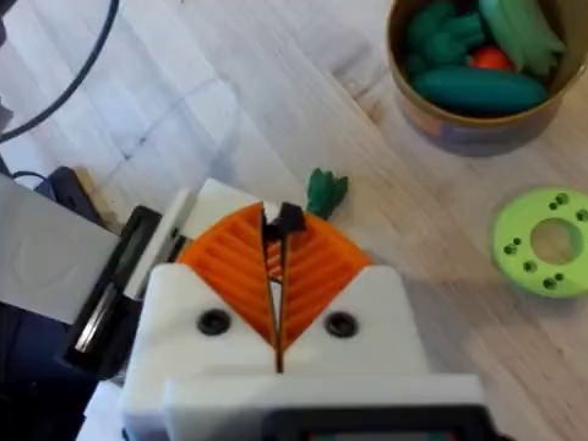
Need depth of pixel (x=306, y=397) from the camera. Round it.
~0.11 meters
Let me know how far beyond the orange-brown bucket near (x=459, y=123) the lime-green disc near (x=554, y=240) sits along the viewing direction. Round it.
~0.06 meters
Determine whether the small black screw near (x=283, y=221) is located at a distance greater than 0.091 meters from the camera. Write 1 for yes and 0 for no.
1
Depth ordering question: the small dark green vegetable near (x=327, y=188) in front of pixel (x=172, y=341) relative to the camera? Write 1 for yes and 0 for no.
0
What's the depth to pixel (x=218, y=332)? Round it.
~0.14 meters
